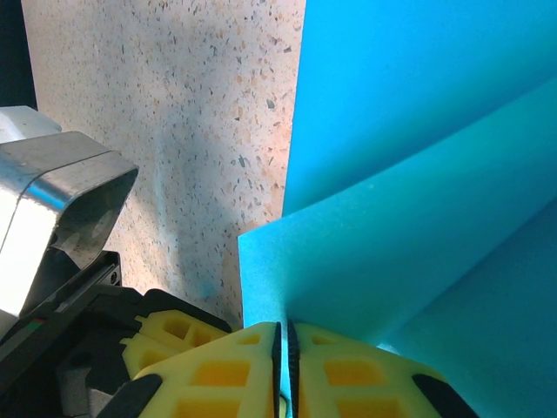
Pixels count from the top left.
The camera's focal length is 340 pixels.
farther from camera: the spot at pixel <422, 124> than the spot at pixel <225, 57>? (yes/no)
No.
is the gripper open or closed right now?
The gripper is closed.
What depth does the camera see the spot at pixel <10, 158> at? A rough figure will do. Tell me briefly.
Around 8 cm.
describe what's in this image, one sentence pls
A gripper is at a flat blue sheet-like material with overlapping layers on a pale speckled surface, with a shiny metal part at the left edge.
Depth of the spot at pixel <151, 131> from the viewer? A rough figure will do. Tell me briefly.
I'd say 19 cm.
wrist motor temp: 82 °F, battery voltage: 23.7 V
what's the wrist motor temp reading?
The wrist motor temperature is 82 °F.
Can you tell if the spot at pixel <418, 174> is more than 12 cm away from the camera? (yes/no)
No.
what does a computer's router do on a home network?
A router passes data between the devices on the home network and the internet.
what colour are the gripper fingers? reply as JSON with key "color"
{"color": "yellow"}
